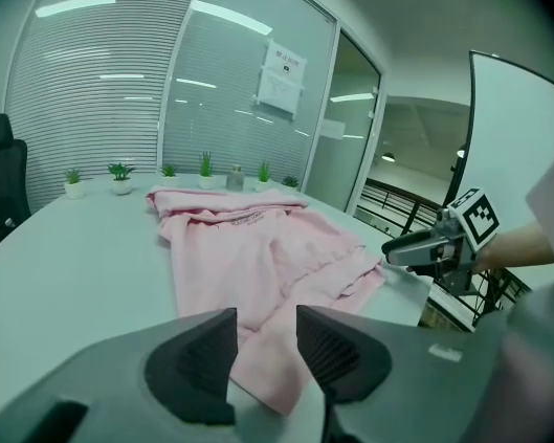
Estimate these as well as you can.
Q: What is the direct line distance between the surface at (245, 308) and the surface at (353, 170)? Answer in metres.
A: 2.118 metres.
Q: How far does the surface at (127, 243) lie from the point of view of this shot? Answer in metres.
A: 0.177 metres.
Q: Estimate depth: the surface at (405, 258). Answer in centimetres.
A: 21.1 centimetres.
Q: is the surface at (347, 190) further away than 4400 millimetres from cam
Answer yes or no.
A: No.
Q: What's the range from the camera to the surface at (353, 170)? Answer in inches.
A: 73.2 inches.
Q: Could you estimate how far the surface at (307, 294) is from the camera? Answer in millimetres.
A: 160 millimetres.
